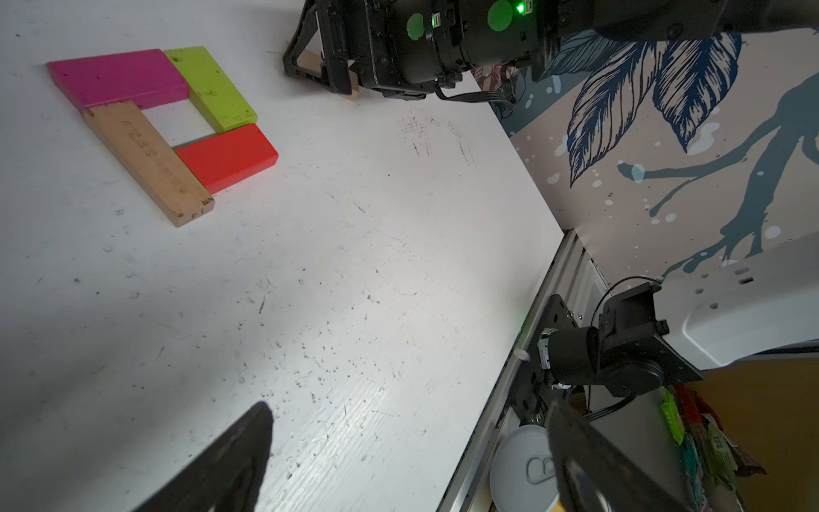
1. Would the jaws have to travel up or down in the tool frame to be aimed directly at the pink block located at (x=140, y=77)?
To aim directly at the pink block located at (x=140, y=77), the end effector must shift, in its own frame, up.
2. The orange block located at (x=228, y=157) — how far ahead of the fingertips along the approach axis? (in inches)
In the gripper's forward direction, the gap from the tips to the orange block located at (x=228, y=157) measures 5.9 inches.
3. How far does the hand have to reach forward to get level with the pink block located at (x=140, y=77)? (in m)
The along-axis distance from the fingertips to the pink block located at (x=140, y=77) works out to 0.154 meters.
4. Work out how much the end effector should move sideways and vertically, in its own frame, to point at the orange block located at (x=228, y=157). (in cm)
The sideways and vertical offset from the gripper's axis to the orange block located at (x=228, y=157) is 12.8 centimeters to the left and 5.1 centimeters up.
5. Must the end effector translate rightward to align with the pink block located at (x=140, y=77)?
No.
